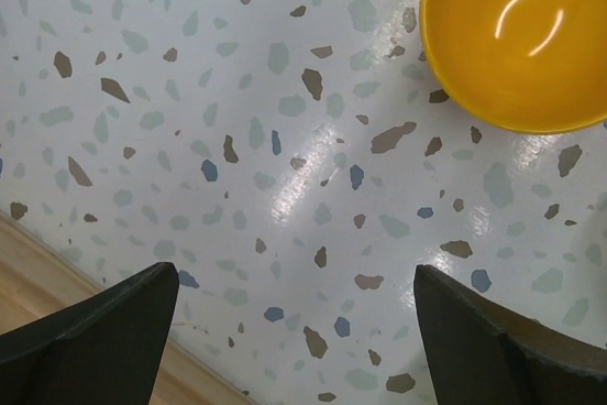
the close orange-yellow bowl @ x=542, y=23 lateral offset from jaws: 13 cm right
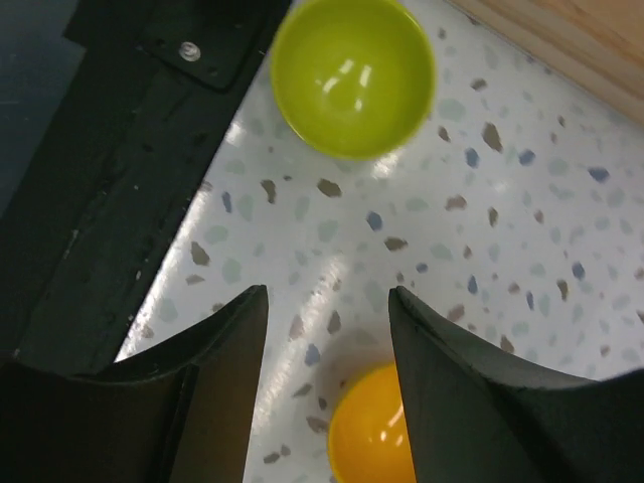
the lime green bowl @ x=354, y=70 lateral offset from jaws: 2 cm right
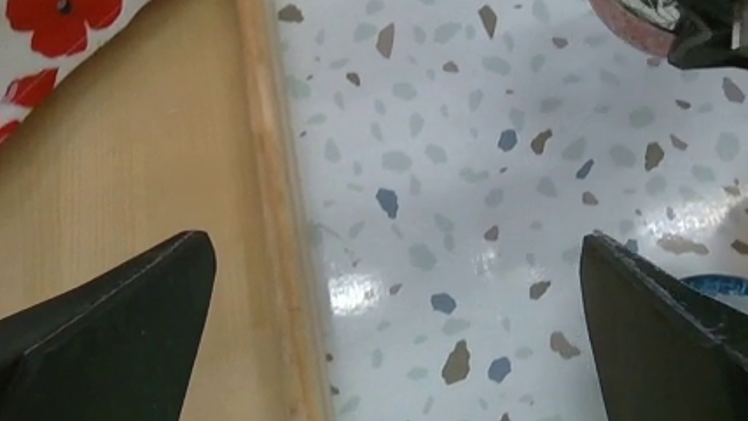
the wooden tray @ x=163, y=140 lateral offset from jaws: 17 cm left
